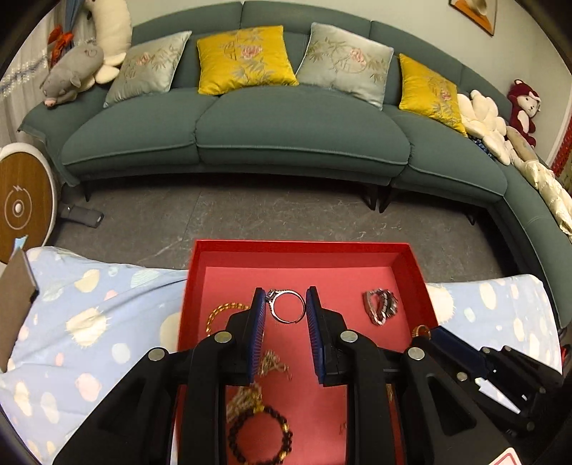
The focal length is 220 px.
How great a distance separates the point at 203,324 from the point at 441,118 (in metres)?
1.214

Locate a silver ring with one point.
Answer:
(287, 310)

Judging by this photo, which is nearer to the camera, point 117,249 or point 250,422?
point 250,422

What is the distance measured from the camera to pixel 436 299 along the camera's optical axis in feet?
0.790

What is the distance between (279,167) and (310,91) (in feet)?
1.266

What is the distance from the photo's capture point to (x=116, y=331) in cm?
17.5

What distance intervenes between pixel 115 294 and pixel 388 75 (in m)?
1.292

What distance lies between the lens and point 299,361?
0.190 meters

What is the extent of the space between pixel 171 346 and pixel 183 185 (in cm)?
89.1

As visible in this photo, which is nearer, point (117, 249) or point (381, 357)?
point (381, 357)

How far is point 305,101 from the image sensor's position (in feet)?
2.176

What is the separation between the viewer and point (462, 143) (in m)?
0.689

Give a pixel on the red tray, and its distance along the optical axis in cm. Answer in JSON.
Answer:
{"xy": [300, 247], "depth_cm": 22.5}

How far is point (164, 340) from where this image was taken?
0.604 ft

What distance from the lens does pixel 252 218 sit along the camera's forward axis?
2.715 feet

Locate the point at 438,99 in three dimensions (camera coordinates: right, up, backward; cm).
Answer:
(74.6, 69.5, -73.6)

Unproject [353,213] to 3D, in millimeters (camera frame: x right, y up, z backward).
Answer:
(277, 113, -896)

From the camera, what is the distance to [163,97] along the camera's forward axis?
0.653m

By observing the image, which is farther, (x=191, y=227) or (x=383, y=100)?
(x=383, y=100)
